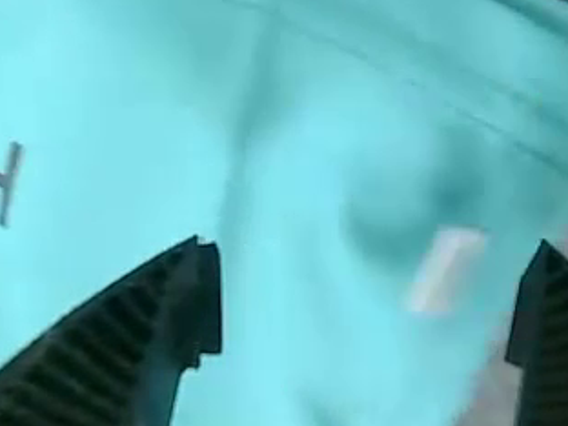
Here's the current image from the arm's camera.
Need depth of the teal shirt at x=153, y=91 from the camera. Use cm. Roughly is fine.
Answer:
16 cm
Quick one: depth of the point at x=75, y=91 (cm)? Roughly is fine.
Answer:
16 cm
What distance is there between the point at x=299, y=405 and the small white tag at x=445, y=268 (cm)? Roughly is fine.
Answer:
4 cm
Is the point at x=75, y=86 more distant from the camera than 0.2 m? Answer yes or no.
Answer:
no
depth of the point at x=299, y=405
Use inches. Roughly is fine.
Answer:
7 in
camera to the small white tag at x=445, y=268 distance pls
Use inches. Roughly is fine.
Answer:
6 in
